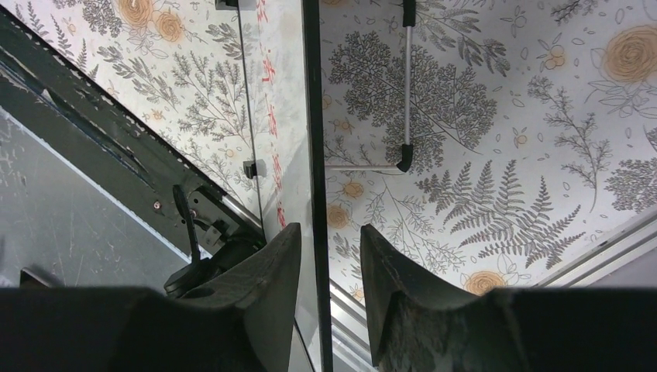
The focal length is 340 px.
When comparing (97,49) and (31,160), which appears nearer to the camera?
(97,49)

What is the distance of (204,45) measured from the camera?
32.8 cm

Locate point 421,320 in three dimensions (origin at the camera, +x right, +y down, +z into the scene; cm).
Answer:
(1.2, 1.7, 4.5)

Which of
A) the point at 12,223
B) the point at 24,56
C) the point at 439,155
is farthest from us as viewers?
the point at 12,223

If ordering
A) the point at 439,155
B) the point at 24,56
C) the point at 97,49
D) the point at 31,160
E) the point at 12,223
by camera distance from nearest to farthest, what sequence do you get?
the point at 439,155 → the point at 97,49 → the point at 24,56 → the point at 31,160 → the point at 12,223

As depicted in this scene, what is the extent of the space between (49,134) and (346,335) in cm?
45.6

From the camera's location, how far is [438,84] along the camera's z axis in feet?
0.939

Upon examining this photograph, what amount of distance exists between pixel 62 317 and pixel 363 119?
11.74 inches

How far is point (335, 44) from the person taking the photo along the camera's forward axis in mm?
296

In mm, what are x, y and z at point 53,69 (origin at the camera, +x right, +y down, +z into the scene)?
(-322, -140, 386)

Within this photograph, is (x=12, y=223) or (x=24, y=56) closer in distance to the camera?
(x=24, y=56)

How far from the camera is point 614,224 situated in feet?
0.957

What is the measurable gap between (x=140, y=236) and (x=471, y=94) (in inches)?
17.25

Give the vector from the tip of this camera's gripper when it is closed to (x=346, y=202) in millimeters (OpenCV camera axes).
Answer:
(17, -4, 204)

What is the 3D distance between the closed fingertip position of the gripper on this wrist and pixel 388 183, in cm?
19.4

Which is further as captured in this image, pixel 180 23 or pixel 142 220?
pixel 142 220

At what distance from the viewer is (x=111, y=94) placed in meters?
0.380

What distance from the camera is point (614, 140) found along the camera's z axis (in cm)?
26.8

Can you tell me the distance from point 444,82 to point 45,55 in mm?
441

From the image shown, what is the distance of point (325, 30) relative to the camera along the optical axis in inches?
11.55

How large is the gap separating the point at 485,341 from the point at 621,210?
0.344 m

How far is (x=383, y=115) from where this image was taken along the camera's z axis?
30.9 cm

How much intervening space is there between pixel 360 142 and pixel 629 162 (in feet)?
0.729

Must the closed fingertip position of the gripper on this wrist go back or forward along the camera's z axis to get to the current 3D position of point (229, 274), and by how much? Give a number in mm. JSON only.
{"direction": "back", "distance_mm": 58}

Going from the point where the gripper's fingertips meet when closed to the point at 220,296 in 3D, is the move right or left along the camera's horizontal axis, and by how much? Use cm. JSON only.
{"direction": "left", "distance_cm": 2.3}

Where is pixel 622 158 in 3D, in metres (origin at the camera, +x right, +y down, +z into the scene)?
(0.237, -0.026, 0.271)

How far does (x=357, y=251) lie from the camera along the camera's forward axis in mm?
373
